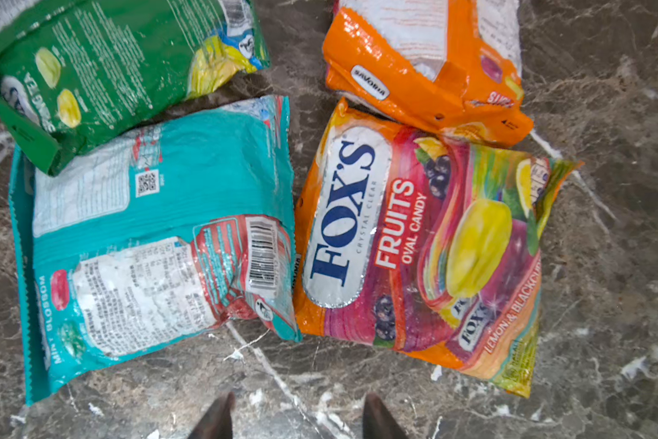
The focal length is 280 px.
Sweeping upward from the bottom border of the picture, would the orange plastic packet at pixel (422, 58) be reached after the teal packet at pixel (155, 237)?
yes
Would the teal packet at pixel (155, 237) have to move rightward in the picture to reach its centre?
yes
Seen from behind a backlit sign showing this photo, does the orange plastic packet at pixel (422, 58) appear to the right or left of the green packet at pixel (76, 69)?
left
After a horizontal mirror of the image, is the orange plastic packet at pixel (422, 58) found to the left or right of the teal packet at pixel (155, 237)?
left
